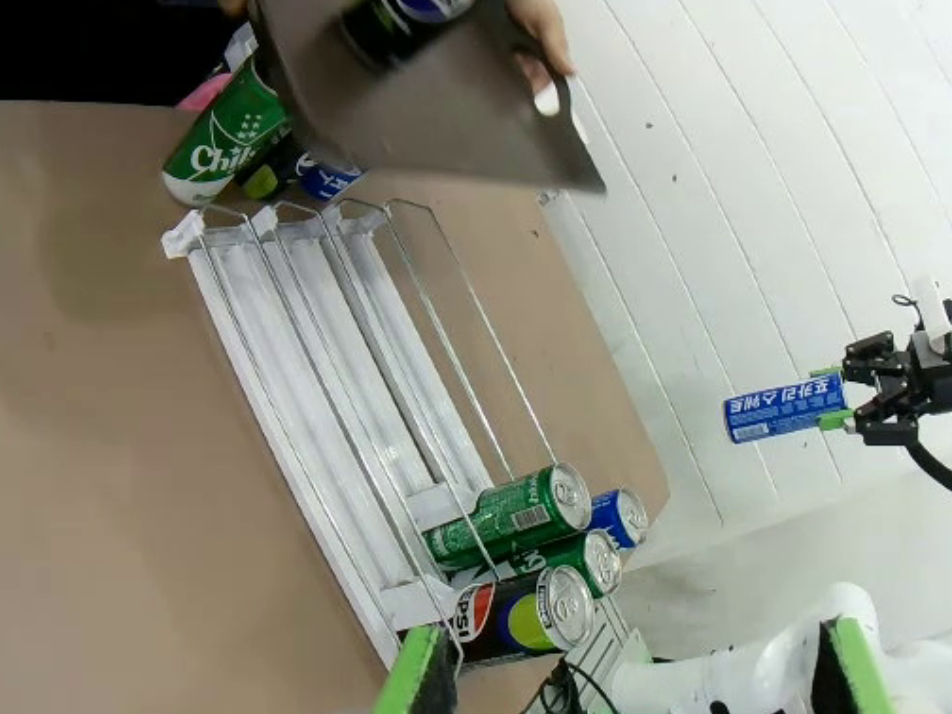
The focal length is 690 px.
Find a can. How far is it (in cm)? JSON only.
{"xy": [541, 509], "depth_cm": 47.3}
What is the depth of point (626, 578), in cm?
211.6
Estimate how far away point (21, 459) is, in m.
0.299
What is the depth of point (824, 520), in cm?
176.7
